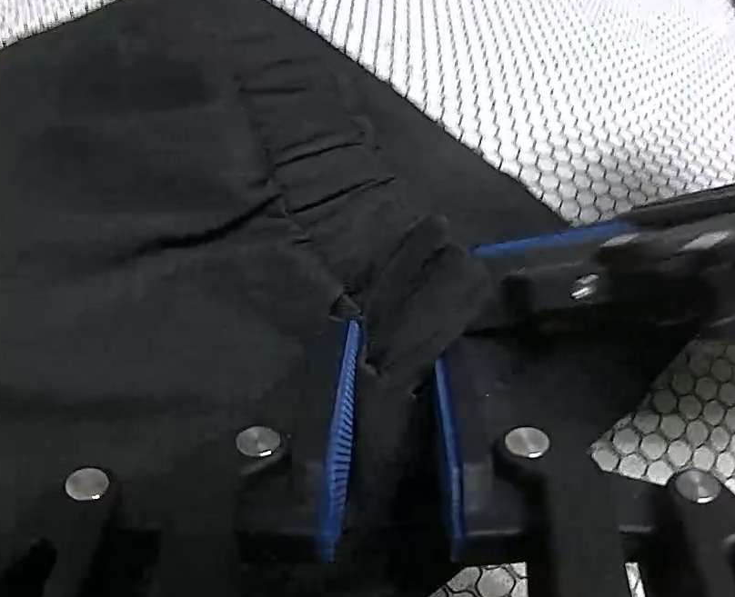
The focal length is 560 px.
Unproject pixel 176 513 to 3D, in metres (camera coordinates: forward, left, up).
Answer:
(0.068, 0.025, -0.030)

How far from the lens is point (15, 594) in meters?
0.054

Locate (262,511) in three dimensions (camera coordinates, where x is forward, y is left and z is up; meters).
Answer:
(0.072, 0.014, -0.030)

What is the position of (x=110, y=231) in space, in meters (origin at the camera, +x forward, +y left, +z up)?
(0.158, 0.079, 0.018)

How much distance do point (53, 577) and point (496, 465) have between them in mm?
63

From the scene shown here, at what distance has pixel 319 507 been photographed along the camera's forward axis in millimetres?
73

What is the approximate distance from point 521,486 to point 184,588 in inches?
1.87

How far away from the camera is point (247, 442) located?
82 mm

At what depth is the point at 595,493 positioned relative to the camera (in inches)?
2.75

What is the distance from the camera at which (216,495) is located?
0.236 ft

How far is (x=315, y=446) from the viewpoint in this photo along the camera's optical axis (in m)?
0.083

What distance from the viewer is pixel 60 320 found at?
5.61 inches

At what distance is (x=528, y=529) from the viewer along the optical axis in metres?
0.070

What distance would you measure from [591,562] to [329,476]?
0.037 meters

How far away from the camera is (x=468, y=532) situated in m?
0.071
